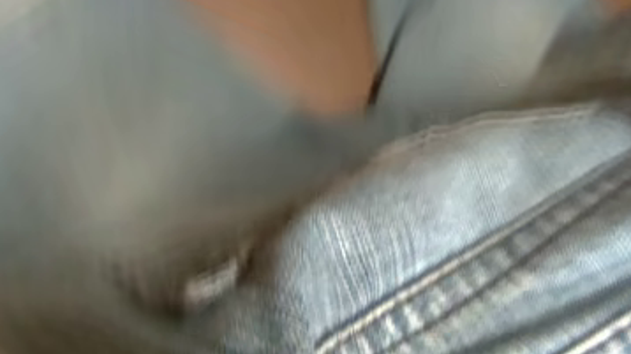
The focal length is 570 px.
Q1. what depth is the spot at pixel 228,71 at
A1. 0.40 m.

Q2. Let me check the distance from the spot at pixel 251,20 to the spot at pixel 196,129.
A2. 0.09 m.

Q3. Tell me: the spot at pixel 196,129 or the spot at pixel 490,32, which is nearer the camera?
A3. The spot at pixel 196,129.

Q4. camera to the spot at pixel 53,245 distance pls
A4. 0.35 m.

Q5. Depth estimate for the spot at pixel 251,20, please.
A5. 0.41 m.

